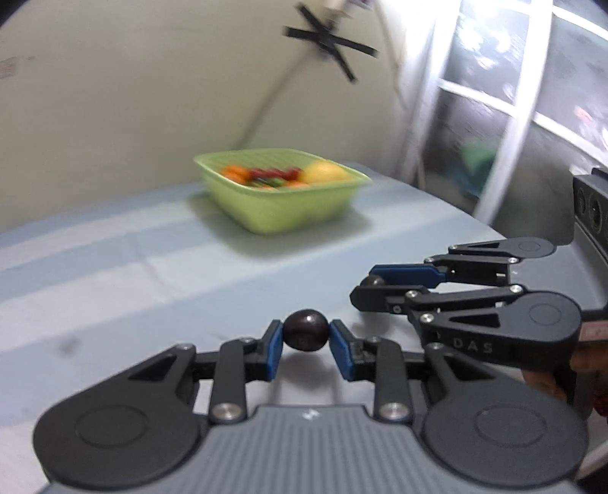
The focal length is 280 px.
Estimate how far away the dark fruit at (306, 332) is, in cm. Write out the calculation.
Physical size ≈ 2.2 cm
Endpoints: (306, 309), (306, 352)
Apparent size = 352 - 309 = 43 px
Distance = focal length * physical size / apparent size = 280 * 2.2 / 43 = 14.3 cm
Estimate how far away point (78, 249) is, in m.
0.206
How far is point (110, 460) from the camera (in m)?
0.035
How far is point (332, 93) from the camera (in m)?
0.467
